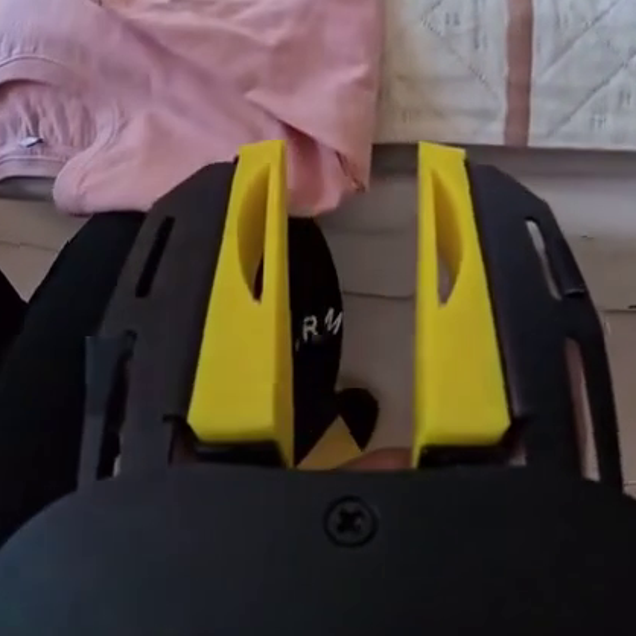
pixel x=273, y=101 distance from lens = 19.3 cm.
farther of pixel x=458, y=329 and pixel x=607, y=139 = Pixel x=607, y=139.
pixel x=274, y=99 to pixel x=454, y=397 depth separation = 12.5 cm.
depth diff pixel x=3, y=157 - pixel x=160, y=364 = 21.9 cm.
